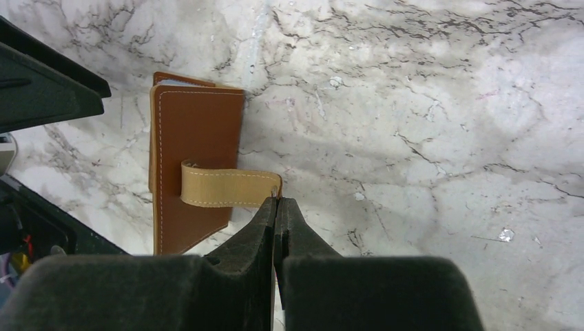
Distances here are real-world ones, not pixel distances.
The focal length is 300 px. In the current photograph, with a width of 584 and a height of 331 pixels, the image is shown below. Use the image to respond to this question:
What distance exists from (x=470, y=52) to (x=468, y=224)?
0.310 ft

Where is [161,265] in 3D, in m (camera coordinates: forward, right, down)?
(0.033, -0.015, 0.011)

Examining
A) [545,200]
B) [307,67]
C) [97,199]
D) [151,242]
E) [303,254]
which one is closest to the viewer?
[303,254]

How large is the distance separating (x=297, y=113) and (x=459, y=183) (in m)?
0.106

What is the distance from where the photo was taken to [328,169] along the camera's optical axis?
0.198 metres

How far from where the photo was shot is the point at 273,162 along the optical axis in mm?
213

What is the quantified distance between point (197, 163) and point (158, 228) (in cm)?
4.3

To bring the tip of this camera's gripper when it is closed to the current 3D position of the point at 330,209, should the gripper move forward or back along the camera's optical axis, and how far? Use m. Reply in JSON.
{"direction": "forward", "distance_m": 0.053}

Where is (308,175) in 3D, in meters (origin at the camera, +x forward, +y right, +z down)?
(0.204, 0.010, 0.005)

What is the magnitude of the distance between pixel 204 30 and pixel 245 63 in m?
0.042

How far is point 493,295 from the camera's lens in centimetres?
17.1

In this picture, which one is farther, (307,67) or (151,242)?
(151,242)

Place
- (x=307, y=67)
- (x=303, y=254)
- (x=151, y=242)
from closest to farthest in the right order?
1. (x=303, y=254)
2. (x=307, y=67)
3. (x=151, y=242)

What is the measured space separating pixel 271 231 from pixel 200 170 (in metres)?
0.074

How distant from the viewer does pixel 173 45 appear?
23.0cm

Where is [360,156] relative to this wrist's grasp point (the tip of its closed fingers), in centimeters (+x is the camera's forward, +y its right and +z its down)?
(3.8, 4.8, -2.5)

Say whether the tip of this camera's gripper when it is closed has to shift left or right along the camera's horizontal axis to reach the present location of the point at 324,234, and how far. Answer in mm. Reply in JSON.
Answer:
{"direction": "right", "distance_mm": 27}

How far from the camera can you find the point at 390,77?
17.3cm

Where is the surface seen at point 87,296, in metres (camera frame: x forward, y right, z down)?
(0.031, -0.022, 0.014)

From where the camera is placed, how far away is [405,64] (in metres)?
0.168

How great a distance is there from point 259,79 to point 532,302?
0.211m

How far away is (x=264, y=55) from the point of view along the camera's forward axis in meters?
0.201

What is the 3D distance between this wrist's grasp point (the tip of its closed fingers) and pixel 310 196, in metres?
0.060

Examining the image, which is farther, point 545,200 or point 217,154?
point 217,154

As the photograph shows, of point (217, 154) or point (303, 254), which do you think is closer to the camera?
point (303, 254)

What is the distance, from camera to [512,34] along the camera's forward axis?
0.147 m

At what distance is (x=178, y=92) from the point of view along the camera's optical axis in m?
0.155
